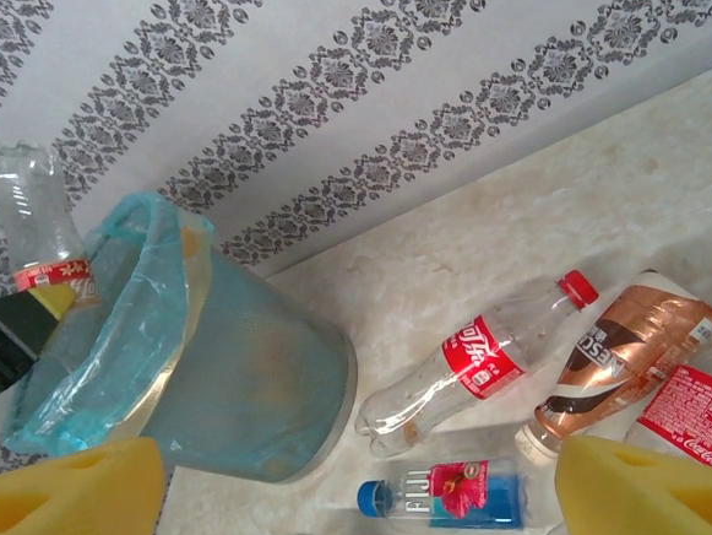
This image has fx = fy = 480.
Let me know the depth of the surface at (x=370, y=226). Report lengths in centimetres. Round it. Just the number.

71

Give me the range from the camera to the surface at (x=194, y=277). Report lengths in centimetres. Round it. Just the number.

40

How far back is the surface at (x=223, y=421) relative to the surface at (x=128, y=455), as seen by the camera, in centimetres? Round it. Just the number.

37

